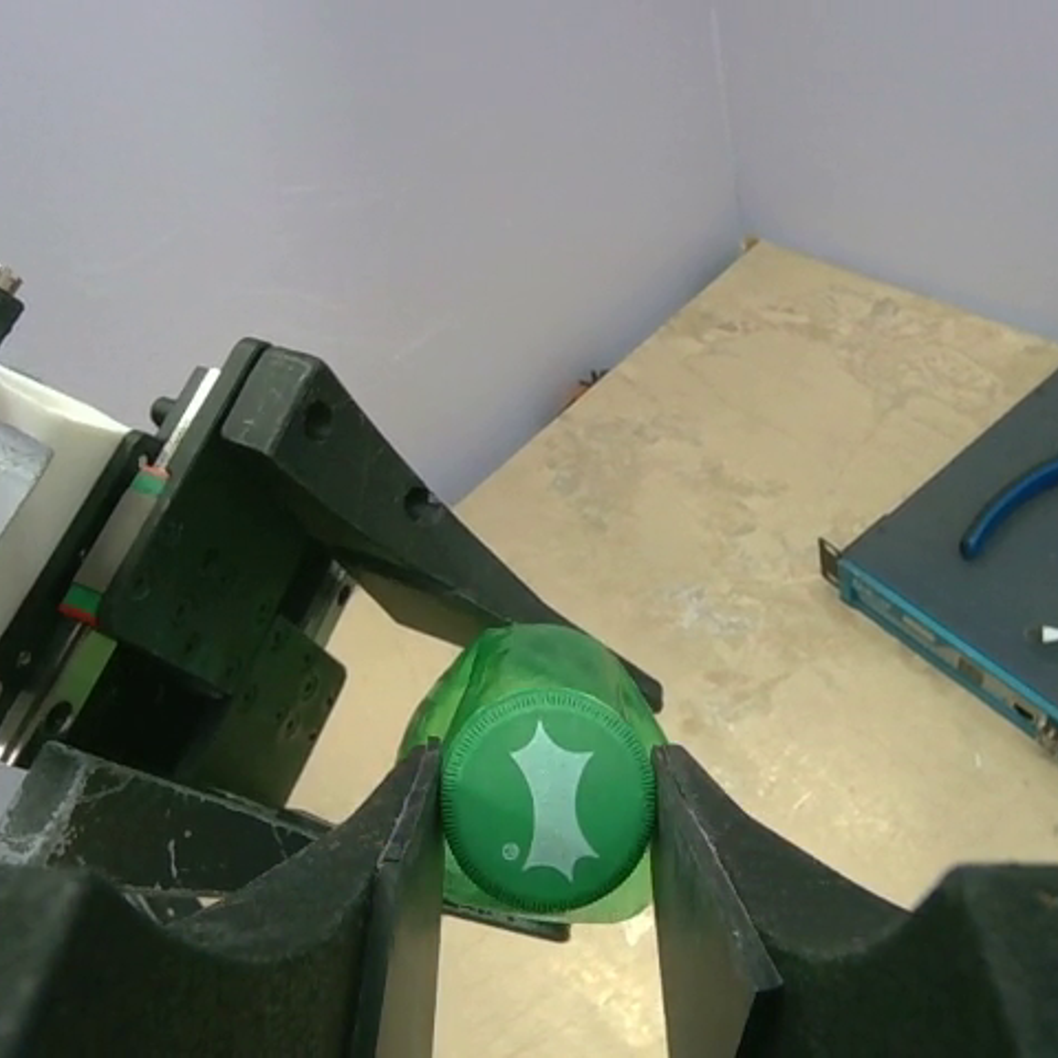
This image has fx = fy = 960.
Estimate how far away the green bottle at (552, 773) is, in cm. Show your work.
True size ≈ 2.8 cm
Opposite edges: (444, 764), (653, 782)
Size in the image = √((653 - 444)² + (782 - 764)²) = 210 px
Depth = focal length × true size / size in the image = 960 × 2.8 / 210 = 12.8 cm
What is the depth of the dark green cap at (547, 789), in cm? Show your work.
True size ≈ 2.8 cm
Opposite edges: (547, 691), (547, 911)
Size in the image = 911 - 691 = 220 px
Depth = focal length × true size / size in the image = 960 × 2.8 / 220 = 12.2 cm
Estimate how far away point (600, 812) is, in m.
0.12
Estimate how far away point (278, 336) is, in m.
0.64
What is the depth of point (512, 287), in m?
0.74
